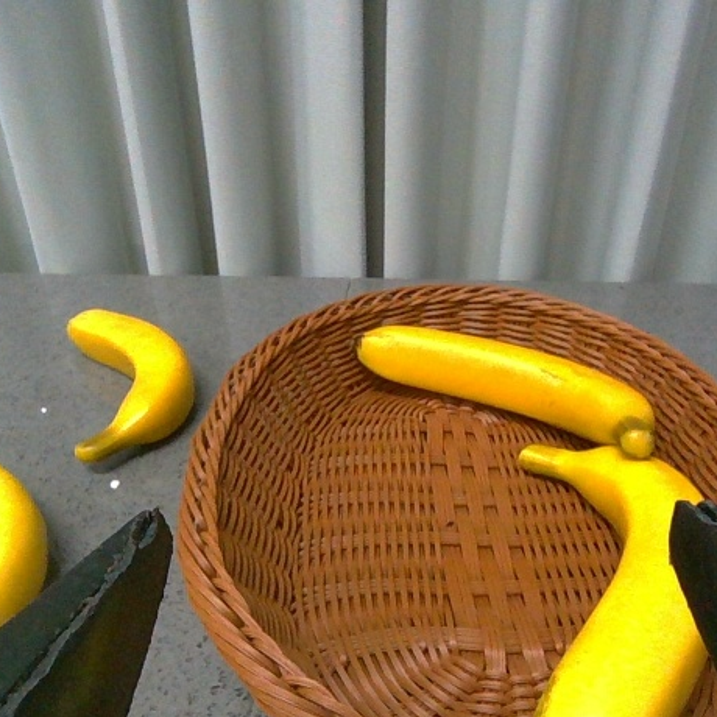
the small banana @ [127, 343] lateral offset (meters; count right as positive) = -0.17
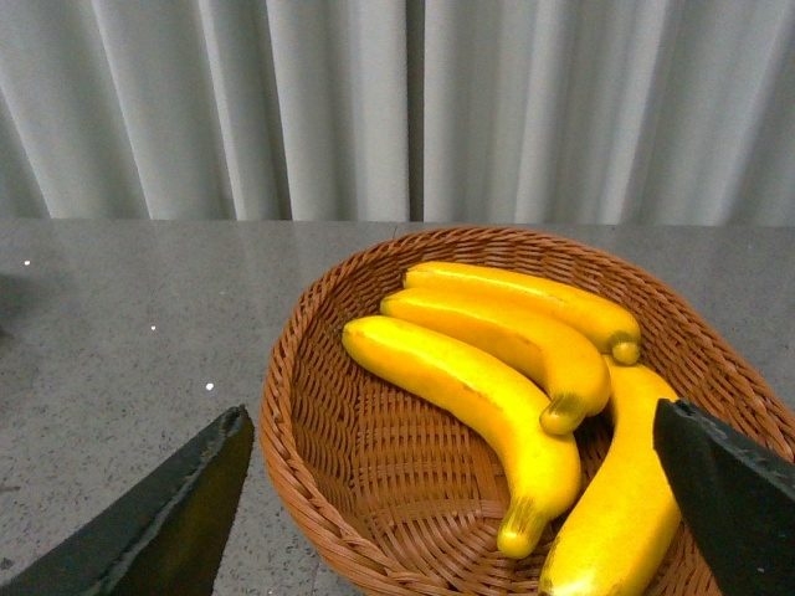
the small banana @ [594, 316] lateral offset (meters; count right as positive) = 0.12
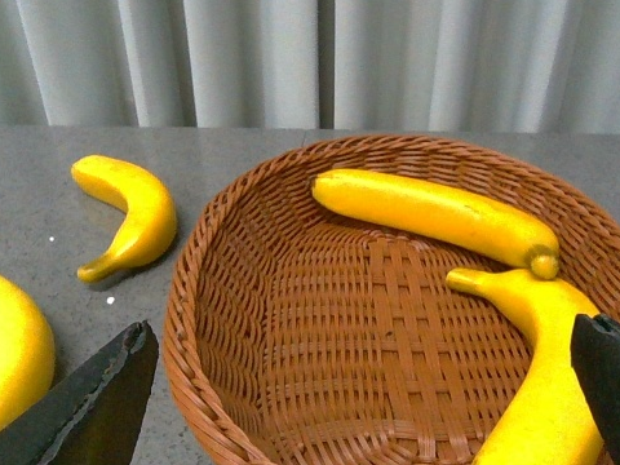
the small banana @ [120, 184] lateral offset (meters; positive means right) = -0.17
